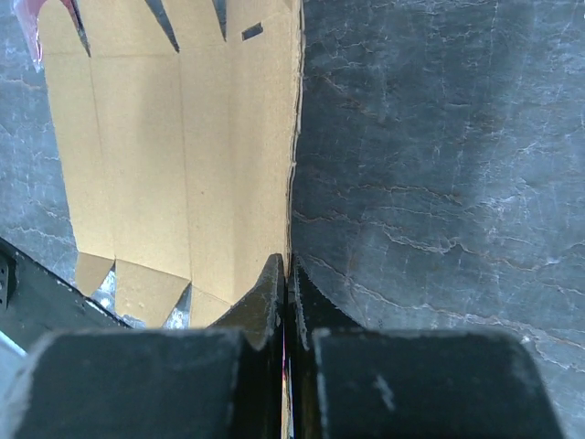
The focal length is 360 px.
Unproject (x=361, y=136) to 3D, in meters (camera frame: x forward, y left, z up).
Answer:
(0.216, -0.043, 0.050)

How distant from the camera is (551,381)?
0.628 feet

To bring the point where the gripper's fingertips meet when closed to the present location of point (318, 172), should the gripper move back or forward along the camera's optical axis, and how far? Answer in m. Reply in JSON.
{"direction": "forward", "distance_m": 0.082}

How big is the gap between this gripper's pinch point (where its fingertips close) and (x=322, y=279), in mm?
97

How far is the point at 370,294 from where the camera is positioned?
0.23 metres

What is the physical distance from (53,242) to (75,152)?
109mm

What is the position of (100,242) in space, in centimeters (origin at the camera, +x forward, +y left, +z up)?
(33.2, 17.8, -2.1)

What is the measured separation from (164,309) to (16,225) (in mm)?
228

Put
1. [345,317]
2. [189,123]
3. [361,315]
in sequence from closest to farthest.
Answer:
[345,317] → [361,315] → [189,123]

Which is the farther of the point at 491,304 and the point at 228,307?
the point at 228,307

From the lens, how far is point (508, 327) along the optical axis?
0.20 meters

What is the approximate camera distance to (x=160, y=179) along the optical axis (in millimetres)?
276

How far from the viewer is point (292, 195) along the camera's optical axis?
9.51 inches

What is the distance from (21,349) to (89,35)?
1.219 feet

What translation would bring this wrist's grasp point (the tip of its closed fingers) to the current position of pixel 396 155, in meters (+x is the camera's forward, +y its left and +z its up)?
(0.060, -0.064, 0.056)

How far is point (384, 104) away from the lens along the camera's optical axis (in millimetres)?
208

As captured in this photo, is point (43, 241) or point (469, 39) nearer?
point (469, 39)

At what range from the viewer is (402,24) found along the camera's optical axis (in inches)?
7.75

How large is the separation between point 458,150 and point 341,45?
9.2 centimetres

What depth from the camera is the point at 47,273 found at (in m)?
0.38

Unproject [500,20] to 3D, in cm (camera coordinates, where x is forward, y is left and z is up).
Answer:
(17.8, -10.5, 10.0)

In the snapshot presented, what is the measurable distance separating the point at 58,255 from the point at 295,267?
1.121 ft

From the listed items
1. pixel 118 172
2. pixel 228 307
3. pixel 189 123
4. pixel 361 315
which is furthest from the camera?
pixel 118 172

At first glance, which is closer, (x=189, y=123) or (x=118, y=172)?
(x=189, y=123)

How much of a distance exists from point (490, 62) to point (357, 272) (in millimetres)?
138

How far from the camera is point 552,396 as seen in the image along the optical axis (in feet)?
0.63

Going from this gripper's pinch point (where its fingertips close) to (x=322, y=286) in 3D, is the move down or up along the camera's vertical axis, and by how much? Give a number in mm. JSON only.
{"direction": "down", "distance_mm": 27}
